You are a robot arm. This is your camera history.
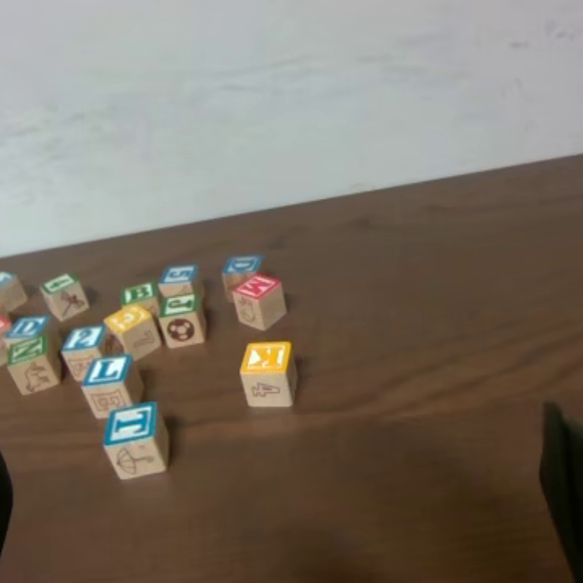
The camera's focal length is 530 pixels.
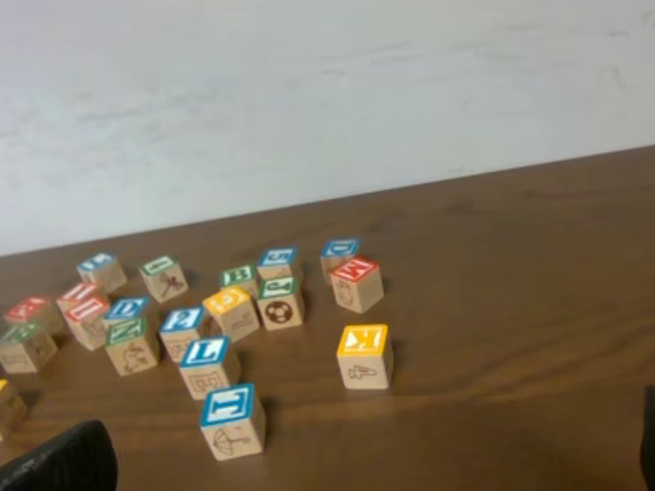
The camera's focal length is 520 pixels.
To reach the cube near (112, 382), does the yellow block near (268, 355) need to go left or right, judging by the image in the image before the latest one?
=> Left.
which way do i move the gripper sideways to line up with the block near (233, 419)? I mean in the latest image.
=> Left.
